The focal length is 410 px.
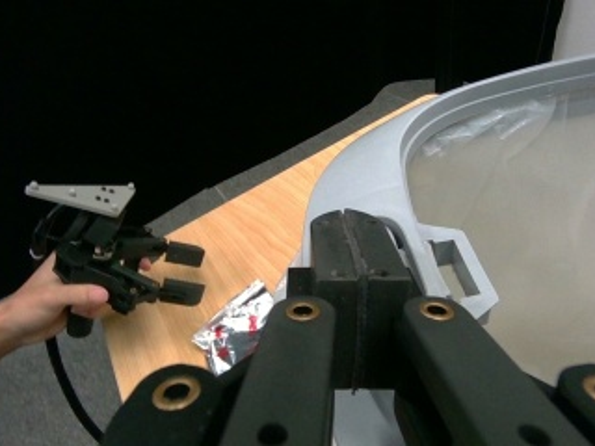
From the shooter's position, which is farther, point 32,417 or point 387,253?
point 32,417

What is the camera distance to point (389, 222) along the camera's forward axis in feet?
0.324

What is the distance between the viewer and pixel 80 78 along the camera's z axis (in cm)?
107.5

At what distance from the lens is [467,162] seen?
18.1 centimetres

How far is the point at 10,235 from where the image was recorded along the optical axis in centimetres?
120.4

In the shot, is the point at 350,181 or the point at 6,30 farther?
the point at 6,30

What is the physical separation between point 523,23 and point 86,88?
1.410m

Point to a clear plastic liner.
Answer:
(584, 231)

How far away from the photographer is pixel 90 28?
1.019 m

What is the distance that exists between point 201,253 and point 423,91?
4.767 feet

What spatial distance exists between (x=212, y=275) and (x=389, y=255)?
1.361ft

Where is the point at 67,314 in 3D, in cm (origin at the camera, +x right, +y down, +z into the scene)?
(-22.0, 8.9, 39.3)

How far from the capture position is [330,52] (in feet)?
4.666

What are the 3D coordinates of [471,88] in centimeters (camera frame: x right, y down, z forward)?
(7.3, -5.6, 16.6)

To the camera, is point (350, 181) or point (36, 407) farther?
point (36, 407)

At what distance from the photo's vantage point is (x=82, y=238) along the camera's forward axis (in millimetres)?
360

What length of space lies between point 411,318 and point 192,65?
1.286m

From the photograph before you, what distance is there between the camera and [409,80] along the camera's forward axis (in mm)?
1696
